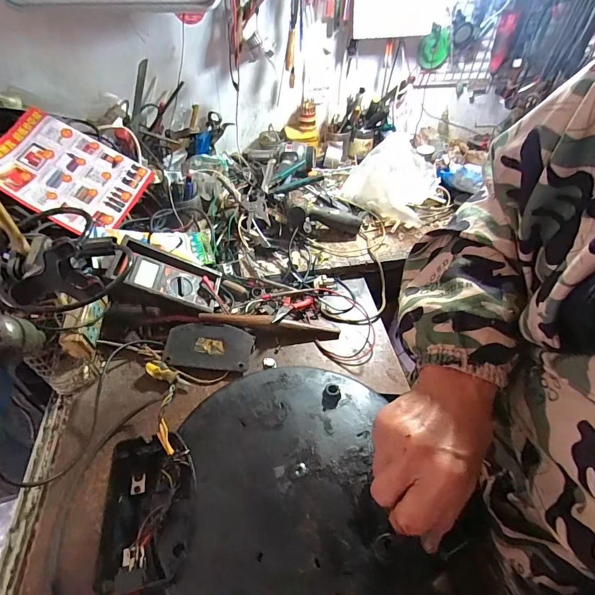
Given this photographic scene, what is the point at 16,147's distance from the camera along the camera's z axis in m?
0.746

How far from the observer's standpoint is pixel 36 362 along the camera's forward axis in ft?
1.868

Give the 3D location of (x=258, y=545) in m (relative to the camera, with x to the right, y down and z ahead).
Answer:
(-0.041, 0.261, 0.386)

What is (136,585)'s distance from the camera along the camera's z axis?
349 millimetres

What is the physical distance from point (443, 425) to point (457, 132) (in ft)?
4.027

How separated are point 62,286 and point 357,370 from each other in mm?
496

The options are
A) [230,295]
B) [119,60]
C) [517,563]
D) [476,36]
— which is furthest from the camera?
[476,36]

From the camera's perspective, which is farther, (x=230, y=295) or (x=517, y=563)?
(x=230, y=295)

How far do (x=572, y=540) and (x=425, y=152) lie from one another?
105.1 centimetres

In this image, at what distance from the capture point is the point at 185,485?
1.435 ft

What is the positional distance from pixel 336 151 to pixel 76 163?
2.330 feet

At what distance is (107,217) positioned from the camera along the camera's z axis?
0.768 meters

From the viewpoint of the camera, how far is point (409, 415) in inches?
11.74

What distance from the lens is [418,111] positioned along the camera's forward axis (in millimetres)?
1200

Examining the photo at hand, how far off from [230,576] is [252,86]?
111.5 cm

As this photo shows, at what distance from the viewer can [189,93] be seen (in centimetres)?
102.4

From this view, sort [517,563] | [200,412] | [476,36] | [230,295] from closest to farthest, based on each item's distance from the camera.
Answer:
[517,563], [200,412], [230,295], [476,36]

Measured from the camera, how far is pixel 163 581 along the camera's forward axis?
13.93 inches

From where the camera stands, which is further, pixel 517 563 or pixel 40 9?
pixel 40 9

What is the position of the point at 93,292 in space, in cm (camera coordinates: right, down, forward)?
(-22.5, -0.5, 40.6)

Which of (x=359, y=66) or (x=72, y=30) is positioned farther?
(x=359, y=66)

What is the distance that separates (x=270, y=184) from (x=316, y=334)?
1.376 feet

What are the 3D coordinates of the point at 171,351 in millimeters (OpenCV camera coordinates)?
(-233, 100, 678)
